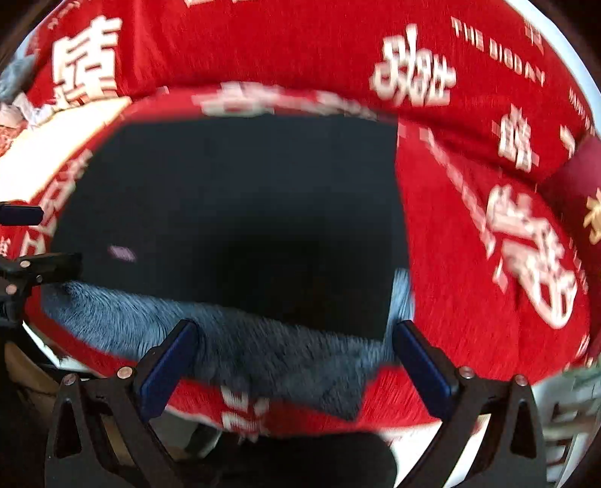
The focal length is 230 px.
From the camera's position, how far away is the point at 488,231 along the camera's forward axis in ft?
0.74

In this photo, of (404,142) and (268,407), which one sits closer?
(268,407)

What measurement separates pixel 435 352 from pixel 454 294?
0.13 meters

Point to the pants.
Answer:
[233, 218]

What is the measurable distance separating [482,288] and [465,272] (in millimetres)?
28

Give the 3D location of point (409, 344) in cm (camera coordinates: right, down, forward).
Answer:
(4.7, 4.2, 8.4)

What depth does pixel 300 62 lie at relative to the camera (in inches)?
13.39

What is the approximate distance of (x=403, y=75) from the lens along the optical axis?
12.80 inches

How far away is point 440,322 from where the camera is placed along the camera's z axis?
0.15 m

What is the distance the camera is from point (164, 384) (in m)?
0.06

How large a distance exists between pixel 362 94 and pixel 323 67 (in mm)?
94

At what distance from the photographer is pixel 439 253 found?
0.18 m

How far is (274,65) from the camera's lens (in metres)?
0.35

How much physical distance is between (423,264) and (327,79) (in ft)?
1.28

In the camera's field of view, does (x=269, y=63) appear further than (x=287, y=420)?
Yes

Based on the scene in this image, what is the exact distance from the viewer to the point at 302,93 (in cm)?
37.4

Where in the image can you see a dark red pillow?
(581, 195)

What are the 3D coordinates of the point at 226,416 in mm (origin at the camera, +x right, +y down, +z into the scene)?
(-52, 121, 124)

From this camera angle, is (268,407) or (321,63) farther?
(321,63)
